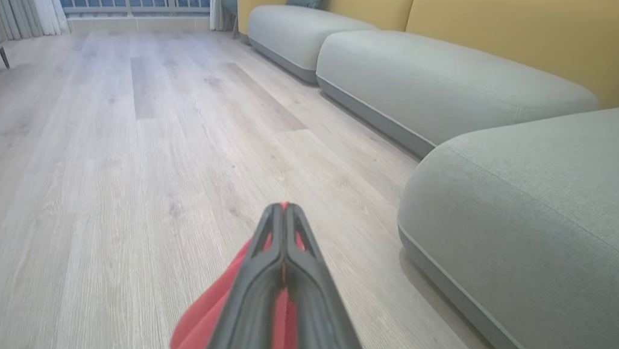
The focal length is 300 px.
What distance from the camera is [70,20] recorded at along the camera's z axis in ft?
9.001

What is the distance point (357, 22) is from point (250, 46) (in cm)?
129.9

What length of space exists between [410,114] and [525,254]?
829 mm

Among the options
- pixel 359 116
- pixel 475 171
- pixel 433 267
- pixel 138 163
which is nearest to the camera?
pixel 475 171

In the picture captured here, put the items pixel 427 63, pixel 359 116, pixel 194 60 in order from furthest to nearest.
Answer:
pixel 194 60
pixel 359 116
pixel 427 63

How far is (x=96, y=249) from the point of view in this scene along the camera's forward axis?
711 millimetres

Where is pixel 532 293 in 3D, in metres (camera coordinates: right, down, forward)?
(0.356, 0.190, 0.476)

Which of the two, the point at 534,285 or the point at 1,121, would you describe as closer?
the point at 534,285

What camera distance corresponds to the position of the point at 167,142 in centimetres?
119.5

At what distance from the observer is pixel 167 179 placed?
3.233 feet

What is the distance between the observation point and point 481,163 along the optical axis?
1.861ft

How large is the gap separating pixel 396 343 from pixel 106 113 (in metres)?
1.526

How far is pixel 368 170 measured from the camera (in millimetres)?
1161

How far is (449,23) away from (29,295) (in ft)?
6.782

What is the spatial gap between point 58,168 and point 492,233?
1.282 m

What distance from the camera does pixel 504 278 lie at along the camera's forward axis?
1.695 feet

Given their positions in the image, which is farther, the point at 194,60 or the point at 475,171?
the point at 194,60

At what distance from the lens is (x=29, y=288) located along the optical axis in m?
0.600

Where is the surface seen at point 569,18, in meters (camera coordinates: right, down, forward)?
(1.046, -0.629, 1.196)

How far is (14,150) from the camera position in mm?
1024

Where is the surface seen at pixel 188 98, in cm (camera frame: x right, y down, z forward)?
(-67.6, -42.3, 160.2)

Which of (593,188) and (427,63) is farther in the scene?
(427,63)

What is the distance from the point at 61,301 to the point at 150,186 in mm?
426
